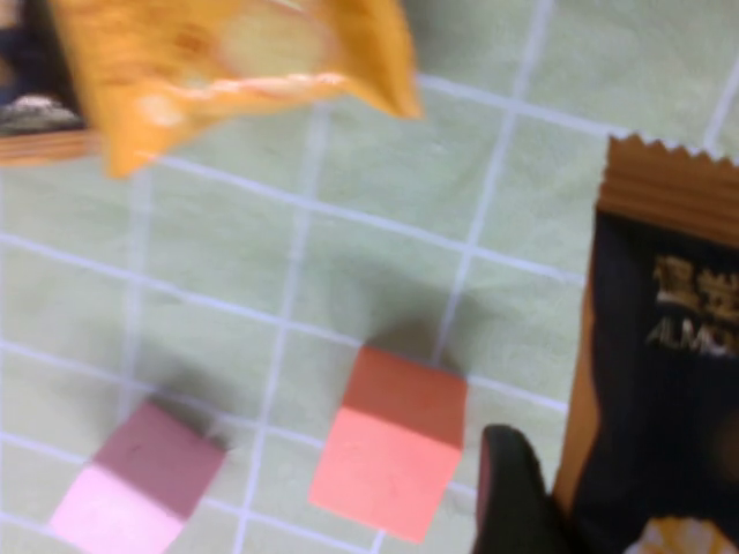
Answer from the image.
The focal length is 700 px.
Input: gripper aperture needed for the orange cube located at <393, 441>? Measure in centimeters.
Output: 3.4 cm
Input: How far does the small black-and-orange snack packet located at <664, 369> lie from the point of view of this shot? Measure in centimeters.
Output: 8.4 cm
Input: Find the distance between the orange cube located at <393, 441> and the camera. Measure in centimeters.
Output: 18.1 cm
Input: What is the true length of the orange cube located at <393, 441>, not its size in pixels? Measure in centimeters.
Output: 4.8 cm
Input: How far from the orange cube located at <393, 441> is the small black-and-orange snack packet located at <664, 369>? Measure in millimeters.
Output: 106 mm
